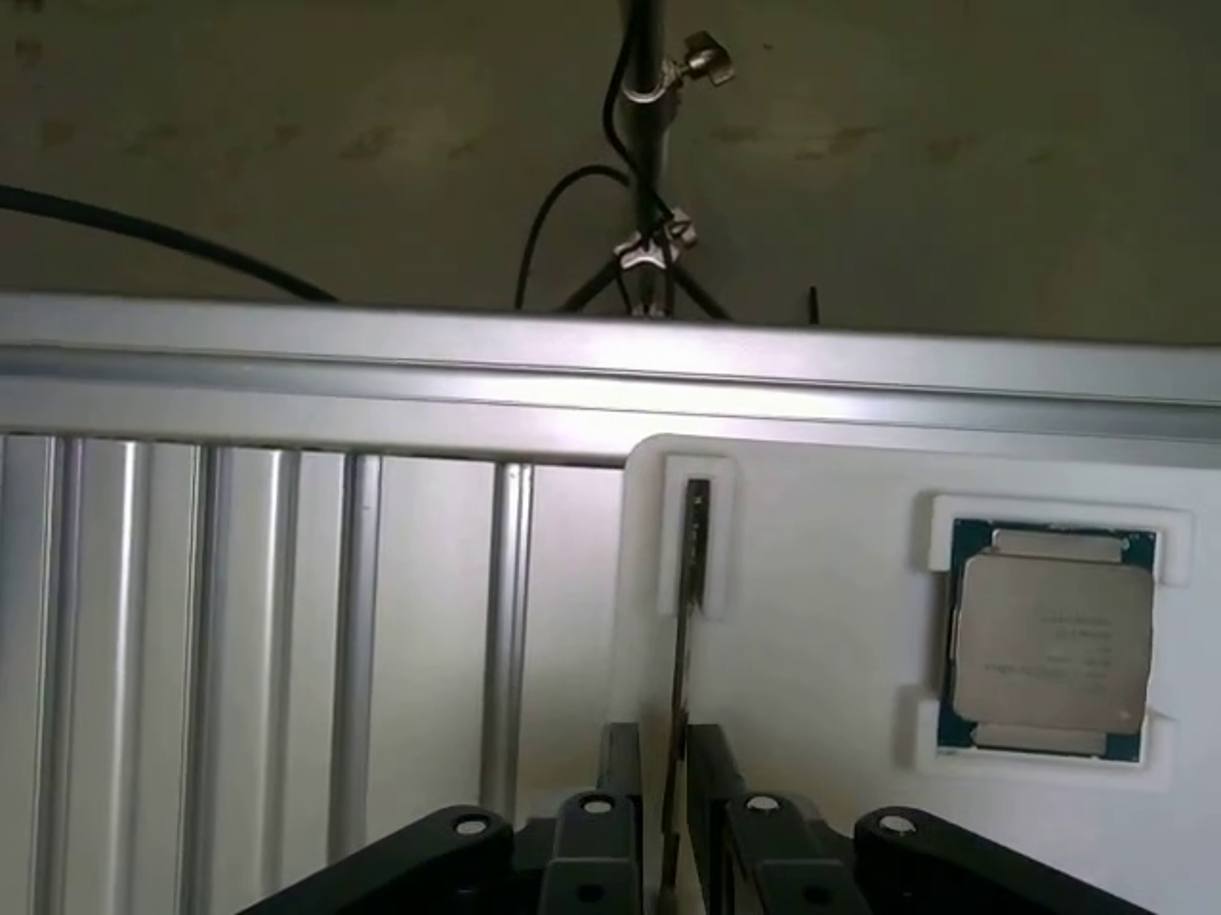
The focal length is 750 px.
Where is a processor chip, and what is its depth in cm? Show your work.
Location: (1050, 658)
Edges: (1041, 751), (1057, 527)
Size in pixels = √((1057 - 1041)² + (751 - 527)²) = 225 px
Physical size ≈ 5.1 cm
Depth = focal length · physical size / size in pixels = 750 · 5.1 / 225 = 17.0 cm
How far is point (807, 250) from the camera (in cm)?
104.1
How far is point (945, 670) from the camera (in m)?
0.170
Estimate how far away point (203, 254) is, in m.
0.329
